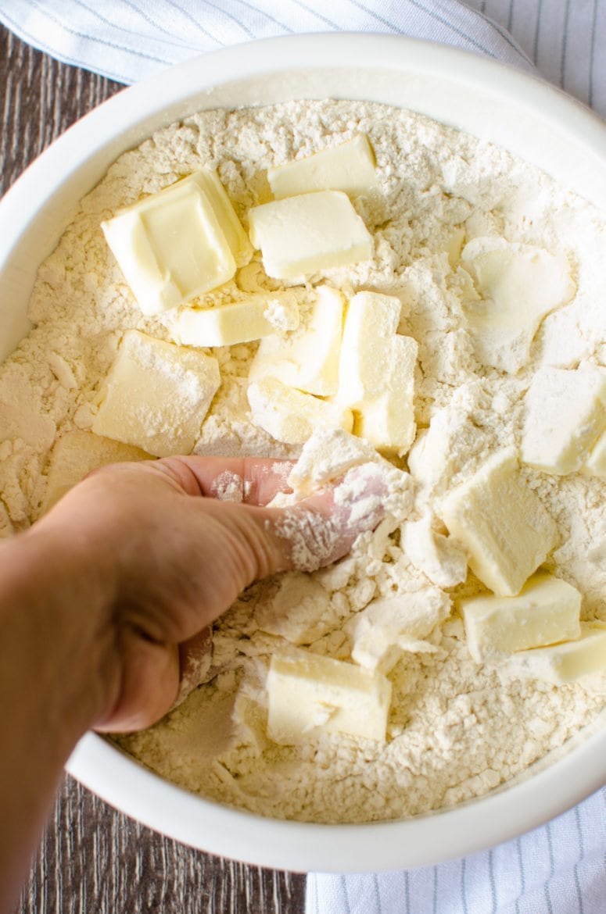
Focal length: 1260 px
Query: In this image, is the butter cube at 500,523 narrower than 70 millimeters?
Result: yes
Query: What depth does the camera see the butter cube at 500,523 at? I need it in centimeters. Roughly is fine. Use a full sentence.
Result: The distance between the lens and the butter cube at 500,523 is 34 centimeters.
